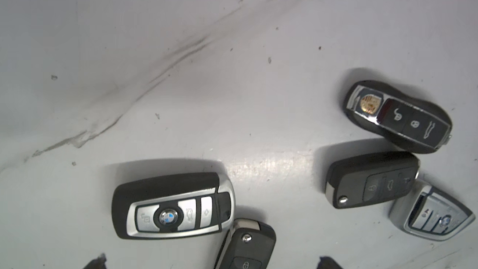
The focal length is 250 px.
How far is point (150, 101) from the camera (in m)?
0.141
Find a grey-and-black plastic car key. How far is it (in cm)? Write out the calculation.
Position in the image: (370, 178)
Edges: (326, 186), (417, 171)
Size in the image = √((417 − 326)² + (186 − 171)²) = 92 px
Actual size ≈ 6.6 cm
Distance = focal length × actual size / size in the image = 250 × 6.6 / 92 = 17.9 cm
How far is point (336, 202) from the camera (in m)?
0.168
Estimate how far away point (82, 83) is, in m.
0.132
